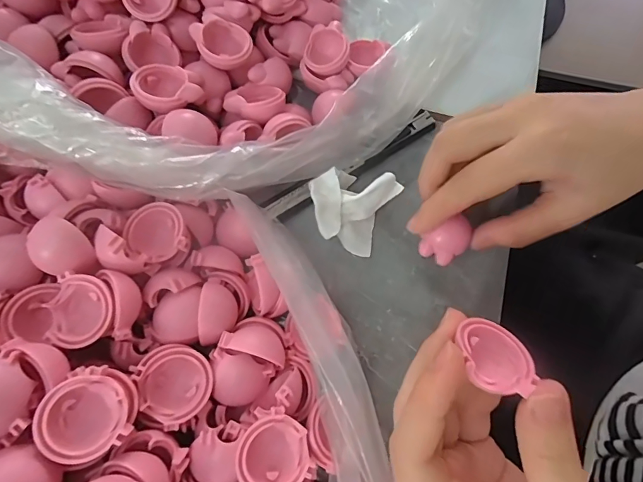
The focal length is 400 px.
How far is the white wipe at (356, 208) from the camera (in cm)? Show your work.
Endpoints: (309, 189), (403, 189)
Actual span ≈ 5.4 cm
Span in the image = 403 − 309 = 94 px
Depth = focal length × actual span ÷ span in the image = 400 × 5.4 ÷ 94 = 23.0 cm
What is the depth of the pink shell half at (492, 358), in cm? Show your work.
Endpoints: (456, 329), (534, 390)
Actual span ≈ 3.7 cm
Span in the image = √((534 − 456)² + (390 − 329)²) = 99 px
Depth = focal length × actual span ÷ span in the image = 400 × 3.7 ÷ 99 = 14.9 cm
